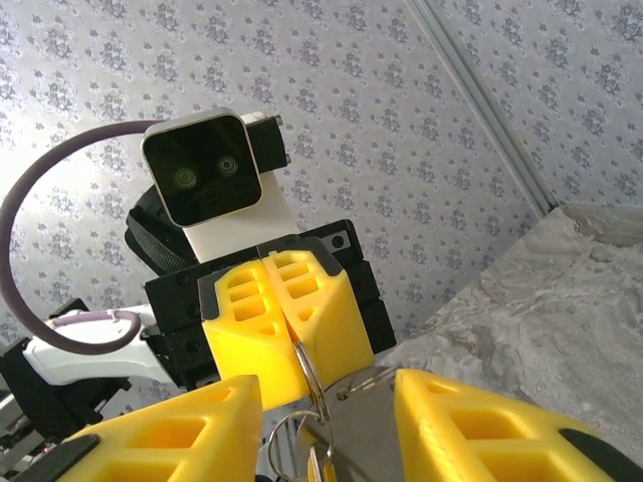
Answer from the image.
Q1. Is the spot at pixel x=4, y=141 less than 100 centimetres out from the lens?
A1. yes

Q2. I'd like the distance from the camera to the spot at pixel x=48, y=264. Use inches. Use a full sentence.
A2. In camera coordinates, the spot at pixel x=48, y=264 has a depth of 27.6 inches.

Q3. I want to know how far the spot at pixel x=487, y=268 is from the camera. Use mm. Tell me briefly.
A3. The spot at pixel x=487, y=268 sits 801 millimetres from the camera.

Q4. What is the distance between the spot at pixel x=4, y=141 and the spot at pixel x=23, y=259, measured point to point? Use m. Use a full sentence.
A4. A straight line from the spot at pixel x=4, y=141 to the spot at pixel x=23, y=259 would be 0.206 metres long.

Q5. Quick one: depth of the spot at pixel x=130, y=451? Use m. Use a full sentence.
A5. From the lens, the spot at pixel x=130, y=451 is about 0.061 metres away.

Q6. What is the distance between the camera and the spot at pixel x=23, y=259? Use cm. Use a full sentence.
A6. The spot at pixel x=23, y=259 appears at a camera distance of 69.2 centimetres.

